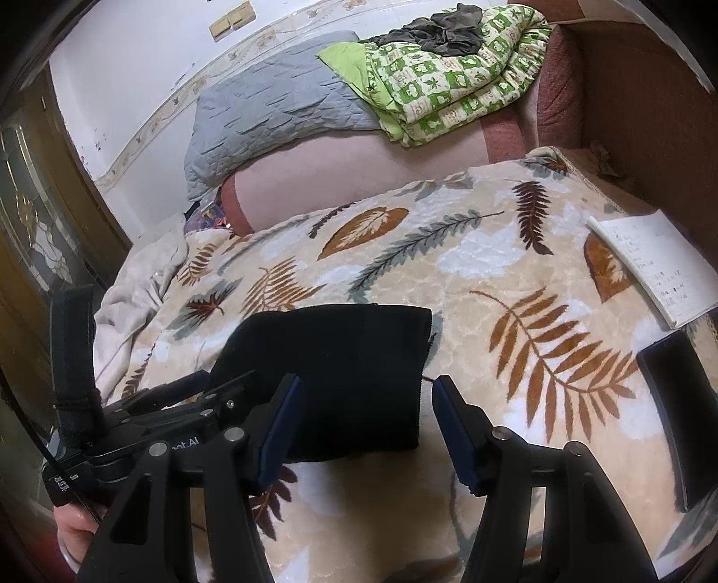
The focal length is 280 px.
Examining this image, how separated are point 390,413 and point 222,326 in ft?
1.095

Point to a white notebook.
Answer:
(655, 265)

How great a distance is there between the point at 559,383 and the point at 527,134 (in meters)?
0.574

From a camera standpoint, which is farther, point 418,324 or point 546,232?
point 546,232

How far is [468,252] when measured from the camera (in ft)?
1.037

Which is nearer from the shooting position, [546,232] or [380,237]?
[546,232]

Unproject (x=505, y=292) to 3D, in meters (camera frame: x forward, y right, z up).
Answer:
(0.258, 0.142, 0.017)

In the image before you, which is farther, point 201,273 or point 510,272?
point 201,273

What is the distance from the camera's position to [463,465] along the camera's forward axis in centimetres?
7.7

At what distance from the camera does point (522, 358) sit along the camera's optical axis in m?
0.207

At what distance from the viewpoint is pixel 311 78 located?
1.481 ft

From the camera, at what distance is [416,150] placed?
1.671ft

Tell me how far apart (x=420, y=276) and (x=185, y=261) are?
69.9 cm

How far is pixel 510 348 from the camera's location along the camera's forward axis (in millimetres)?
218

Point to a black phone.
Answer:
(677, 412)

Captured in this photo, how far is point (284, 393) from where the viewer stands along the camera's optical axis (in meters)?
0.104

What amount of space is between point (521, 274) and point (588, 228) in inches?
5.79

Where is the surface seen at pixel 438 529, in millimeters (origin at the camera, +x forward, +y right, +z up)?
(143, 51, -155)

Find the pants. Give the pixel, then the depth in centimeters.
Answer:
(340, 372), 20.9 centimeters

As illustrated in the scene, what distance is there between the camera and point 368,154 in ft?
1.755
